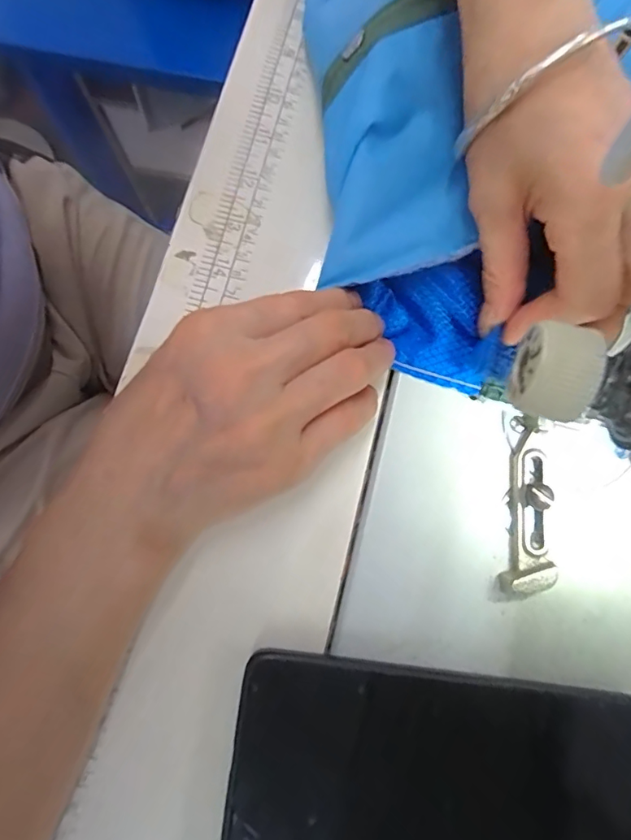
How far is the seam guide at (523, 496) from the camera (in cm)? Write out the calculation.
Edges: (537, 419), (518, 599)
Physical size ≈ 8.0 cm
Size in pixels = √((537 - 518)² + (599 - 419)²) = 181 px
Focal length ≈ 490 px
Depth = focal length · physical size / size in pixels = 490 · 8.0 / 181 = 21.7 cm
